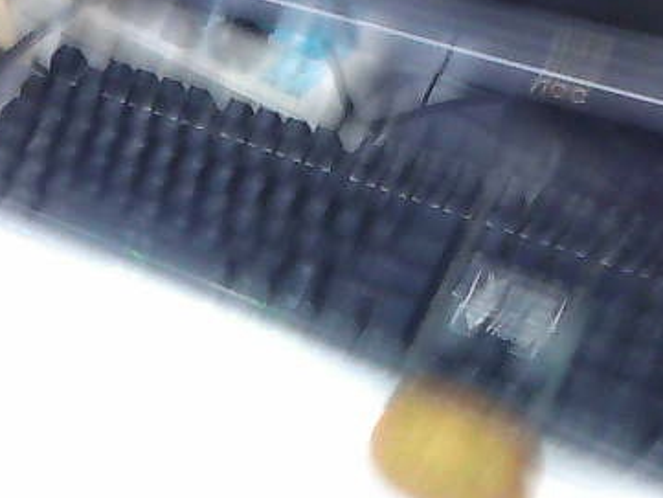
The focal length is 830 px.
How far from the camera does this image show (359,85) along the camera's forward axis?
1.723 feet

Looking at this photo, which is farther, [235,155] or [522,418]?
[235,155]

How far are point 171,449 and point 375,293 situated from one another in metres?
0.12

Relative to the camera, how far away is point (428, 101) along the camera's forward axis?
1.635ft

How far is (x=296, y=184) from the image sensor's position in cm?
44.6

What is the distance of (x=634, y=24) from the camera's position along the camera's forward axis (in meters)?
0.36

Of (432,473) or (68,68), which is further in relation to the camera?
(68,68)

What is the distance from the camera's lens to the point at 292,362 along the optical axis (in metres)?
0.43

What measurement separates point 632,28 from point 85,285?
1.005 ft

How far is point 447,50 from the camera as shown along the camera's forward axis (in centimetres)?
40.0

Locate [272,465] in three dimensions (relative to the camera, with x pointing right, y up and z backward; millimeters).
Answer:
(-27, -101, -391)

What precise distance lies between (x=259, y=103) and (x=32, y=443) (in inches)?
9.52

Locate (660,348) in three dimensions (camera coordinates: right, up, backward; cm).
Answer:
(14.9, -4.5, -38.1)

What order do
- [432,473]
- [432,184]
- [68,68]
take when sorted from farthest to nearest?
[68,68], [432,184], [432,473]

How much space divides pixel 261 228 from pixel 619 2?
20.0cm

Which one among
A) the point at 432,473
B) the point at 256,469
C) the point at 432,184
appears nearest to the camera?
the point at 432,473

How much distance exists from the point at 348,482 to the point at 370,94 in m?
0.24

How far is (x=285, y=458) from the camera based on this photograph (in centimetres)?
39.3

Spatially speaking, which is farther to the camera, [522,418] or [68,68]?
[68,68]

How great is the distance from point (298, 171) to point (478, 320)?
0.13 m

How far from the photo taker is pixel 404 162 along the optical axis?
45.2cm

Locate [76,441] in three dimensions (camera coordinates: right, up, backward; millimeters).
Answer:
(-121, -91, -399)

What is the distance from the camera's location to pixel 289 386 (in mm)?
418
